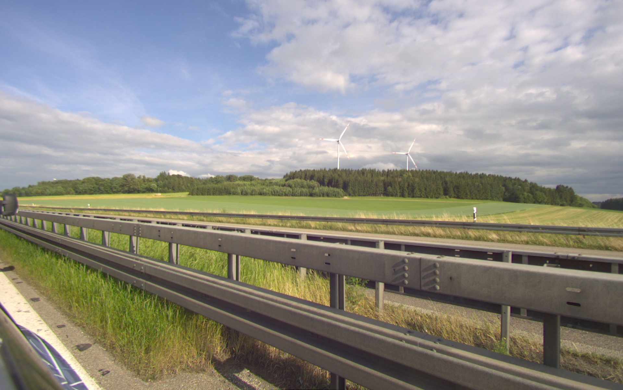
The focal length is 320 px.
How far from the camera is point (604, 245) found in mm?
11281

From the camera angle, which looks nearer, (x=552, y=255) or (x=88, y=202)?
(x=552, y=255)

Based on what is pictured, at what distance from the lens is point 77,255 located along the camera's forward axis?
555 cm

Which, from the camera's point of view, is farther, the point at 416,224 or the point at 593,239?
the point at 416,224

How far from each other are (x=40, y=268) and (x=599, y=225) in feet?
57.6

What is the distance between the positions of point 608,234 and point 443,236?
557cm

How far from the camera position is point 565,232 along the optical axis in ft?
39.9

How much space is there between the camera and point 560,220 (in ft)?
43.4

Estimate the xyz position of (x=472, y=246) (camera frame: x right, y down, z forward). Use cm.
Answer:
(591, 182, 1153)

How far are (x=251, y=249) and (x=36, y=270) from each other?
6155 millimetres

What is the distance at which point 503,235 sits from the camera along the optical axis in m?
13.6

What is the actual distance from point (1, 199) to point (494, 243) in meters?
14.6

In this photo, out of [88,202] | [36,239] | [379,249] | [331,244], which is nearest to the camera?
[36,239]

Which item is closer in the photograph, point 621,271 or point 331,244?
point 621,271

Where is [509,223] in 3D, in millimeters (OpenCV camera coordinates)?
(8844, 1260, 14119)

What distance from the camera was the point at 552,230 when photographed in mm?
12474

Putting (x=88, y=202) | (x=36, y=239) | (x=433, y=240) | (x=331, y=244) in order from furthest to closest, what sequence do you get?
(x=88, y=202) → (x=433, y=240) → (x=331, y=244) → (x=36, y=239)

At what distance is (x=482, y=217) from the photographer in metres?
14.9

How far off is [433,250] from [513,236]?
508cm

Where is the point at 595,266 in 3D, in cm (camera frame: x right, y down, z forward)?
(708, 173, 793)

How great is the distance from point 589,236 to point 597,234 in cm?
30

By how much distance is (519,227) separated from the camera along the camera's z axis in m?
13.3

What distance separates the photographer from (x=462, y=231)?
14.7 m
